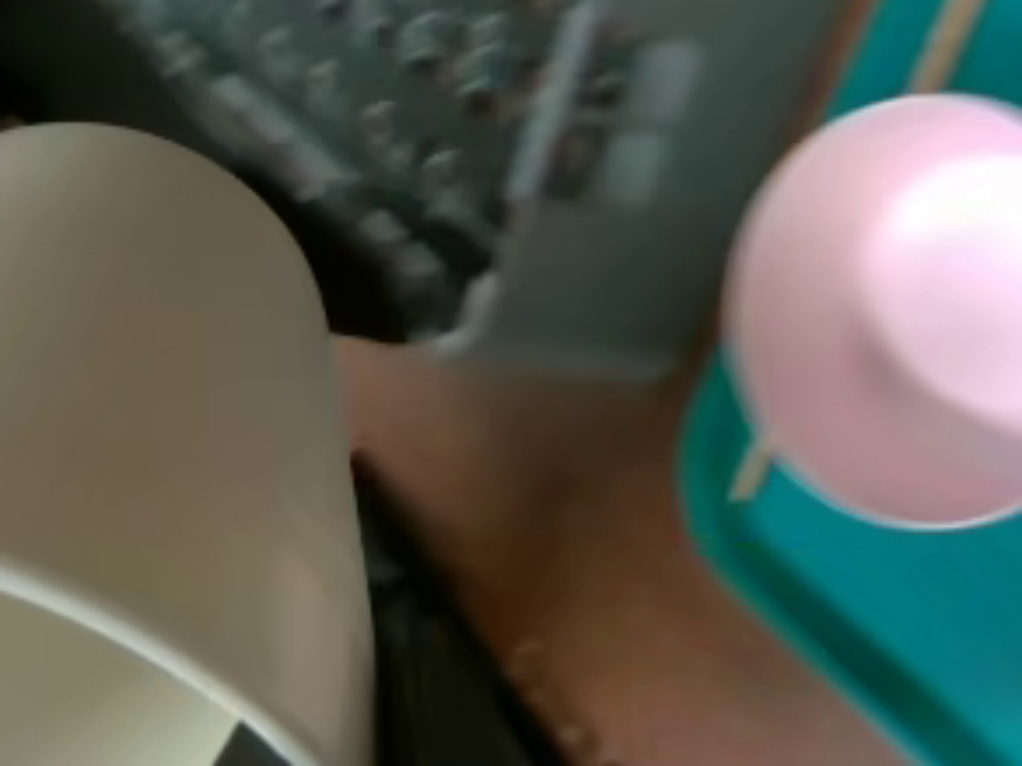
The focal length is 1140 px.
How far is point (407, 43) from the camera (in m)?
0.57
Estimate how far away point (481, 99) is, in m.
0.52
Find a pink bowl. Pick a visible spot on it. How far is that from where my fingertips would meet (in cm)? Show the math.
Where the fingertips would meet: pixel (365, 681), depth ≈ 9.5 cm
Pink bowl: pixel (943, 285), depth ≈ 33.6 cm
Forward = object depth - fingertip depth = 33.6 - 9.5 = 24.1 cm
Right of the fingertips ≈ 17.1 cm
Down from the fingertips ≈ -2.9 cm
Total distance = √(forward² + right² + down²) = √(24.1² + 17.1² + (-2.9)²) = 29.7 cm
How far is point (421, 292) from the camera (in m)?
0.43
